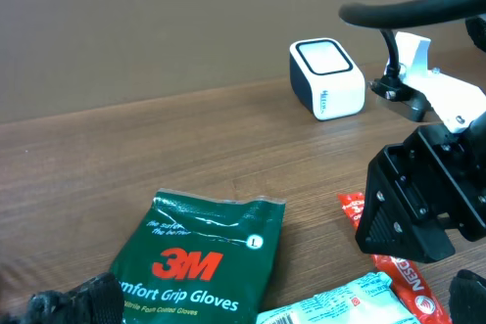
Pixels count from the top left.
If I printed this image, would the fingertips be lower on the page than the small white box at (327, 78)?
Yes.
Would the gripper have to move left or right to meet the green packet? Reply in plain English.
Compared with the jaws, the green packet is off to the left.
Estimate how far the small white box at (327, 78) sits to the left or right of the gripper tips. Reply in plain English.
The side offset from the fingertips to the small white box works out to 57 mm to the right.
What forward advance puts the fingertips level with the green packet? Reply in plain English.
To be level with the green packet, the gripper must still advance 132 mm.
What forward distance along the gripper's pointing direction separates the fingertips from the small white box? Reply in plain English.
Along the tool axis, the small white box sits beyond the tool tip by 406 mm.
